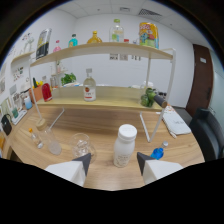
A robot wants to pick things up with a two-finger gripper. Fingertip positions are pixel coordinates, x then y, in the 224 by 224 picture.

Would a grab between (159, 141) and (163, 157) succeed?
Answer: No

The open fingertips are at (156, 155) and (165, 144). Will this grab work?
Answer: Yes

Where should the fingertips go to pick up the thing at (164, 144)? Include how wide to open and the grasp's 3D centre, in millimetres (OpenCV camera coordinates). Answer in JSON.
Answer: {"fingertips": [[155, 154], [168, 147]], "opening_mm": 58, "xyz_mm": [152, 116, 211]}

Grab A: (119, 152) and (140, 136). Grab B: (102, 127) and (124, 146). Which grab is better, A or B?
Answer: A

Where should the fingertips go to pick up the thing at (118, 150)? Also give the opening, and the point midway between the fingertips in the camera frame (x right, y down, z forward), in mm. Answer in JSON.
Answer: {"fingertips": [[112, 138], [138, 144]], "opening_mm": 63, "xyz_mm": [30, 64, 187]}

